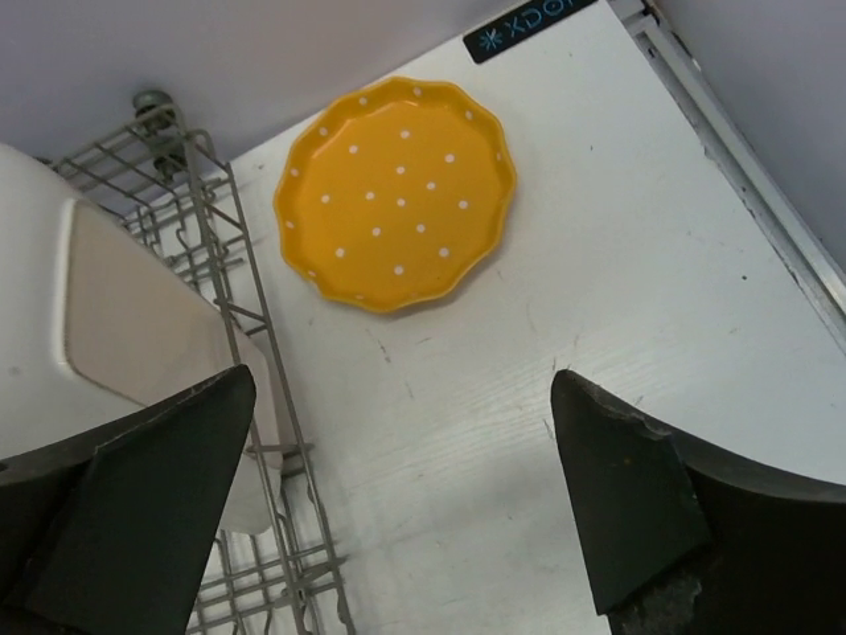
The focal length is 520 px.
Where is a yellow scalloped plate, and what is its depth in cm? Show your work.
Position in the image: (394, 192)
Endpoints: (310, 279), (482, 107)
Size in pixels = √((482 - 310)² + (279 - 107)²) = 243 px
True size ≈ 18.9 cm
Distance from the camera = focal length × true size / size in pixels = 520 × 18.9 / 243 = 40.4 cm
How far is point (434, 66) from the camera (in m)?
0.443
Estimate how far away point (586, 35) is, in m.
0.412
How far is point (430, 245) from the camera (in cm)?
39.9
